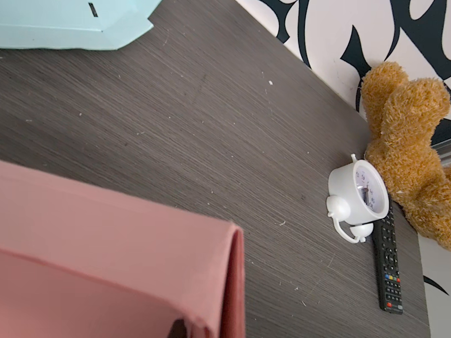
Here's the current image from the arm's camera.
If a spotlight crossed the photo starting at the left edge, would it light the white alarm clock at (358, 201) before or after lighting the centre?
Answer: after
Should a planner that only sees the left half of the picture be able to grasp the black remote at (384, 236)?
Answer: no
